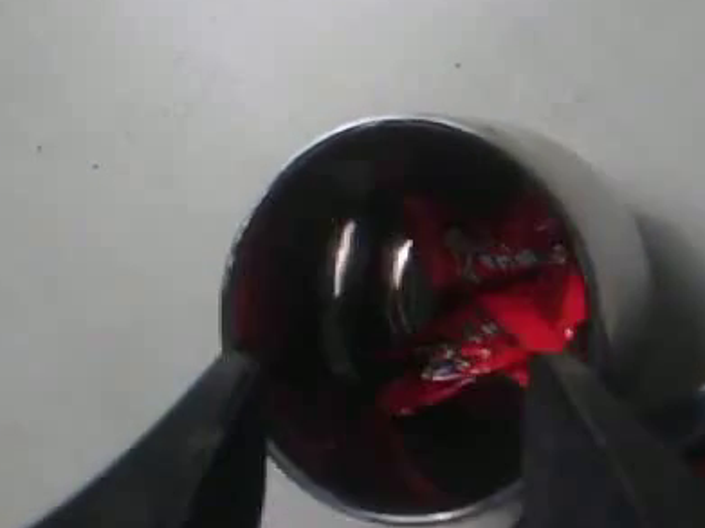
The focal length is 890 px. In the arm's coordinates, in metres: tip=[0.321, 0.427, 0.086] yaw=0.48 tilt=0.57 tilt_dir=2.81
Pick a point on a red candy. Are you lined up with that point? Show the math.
Red candy: pixel (493, 305)
Where the gripper would land: (521, 352)
Gap right in the picture ~ -0.007 m
Gap up in the picture ~ 0.010 m
Picture right, in the arm's axes = (cos(yaw), sin(yaw)) = (cos(0.48), sin(0.48)) = (0.887, 0.462)
Picture up, in the arm's axes = (-sin(yaw), cos(yaw)) = (-0.462, 0.887)
Move = gap right * picture right + gap up * picture up = -0.007 * (0.887, 0.462) + 0.010 * (-0.462, 0.887) = (-0.011, 0.006) m
Target = tip + move = (0.321, 0.427) + (-0.011, 0.006) = (0.310, 0.433) m
Distance to move = sqrt((-0.011)**2 + 0.006**2) = 0.013 m
Lined up (within 0.02 m)? 0.013 < 0.02, so yes
